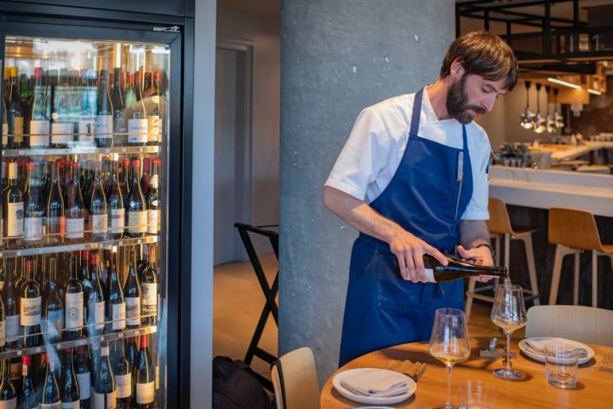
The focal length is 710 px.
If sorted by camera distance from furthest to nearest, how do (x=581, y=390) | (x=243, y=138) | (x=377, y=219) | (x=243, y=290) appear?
(x=243, y=138) → (x=243, y=290) → (x=377, y=219) → (x=581, y=390)

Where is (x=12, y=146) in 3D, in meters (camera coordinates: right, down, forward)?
(-1.13, -0.22, 2.74)

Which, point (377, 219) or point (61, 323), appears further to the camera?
point (61, 323)

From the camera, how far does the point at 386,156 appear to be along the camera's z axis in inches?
86.4

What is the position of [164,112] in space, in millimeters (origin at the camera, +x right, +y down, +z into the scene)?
(-588, -379, 2951)

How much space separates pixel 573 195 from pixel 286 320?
9.45 ft

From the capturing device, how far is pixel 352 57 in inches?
125

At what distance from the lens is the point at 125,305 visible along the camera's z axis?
3.01m

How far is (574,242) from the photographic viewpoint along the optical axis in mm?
4863

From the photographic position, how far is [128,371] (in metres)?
3.08

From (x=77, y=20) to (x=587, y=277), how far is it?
13.9 feet

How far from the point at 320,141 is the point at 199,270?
31.6 inches

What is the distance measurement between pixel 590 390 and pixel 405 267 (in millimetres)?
564

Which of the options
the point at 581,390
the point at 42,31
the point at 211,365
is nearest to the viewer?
the point at 581,390

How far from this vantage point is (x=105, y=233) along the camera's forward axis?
9.70 ft

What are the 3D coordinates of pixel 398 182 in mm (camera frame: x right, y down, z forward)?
(286, -67, 2203)

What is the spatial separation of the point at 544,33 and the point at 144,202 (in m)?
4.95

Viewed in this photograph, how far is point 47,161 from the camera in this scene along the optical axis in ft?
9.50

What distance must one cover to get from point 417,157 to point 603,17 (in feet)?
21.8

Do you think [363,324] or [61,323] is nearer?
[363,324]

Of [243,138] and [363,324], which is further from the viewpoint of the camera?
[243,138]

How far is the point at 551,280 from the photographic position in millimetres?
5680

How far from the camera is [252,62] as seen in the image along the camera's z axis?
7.86 m
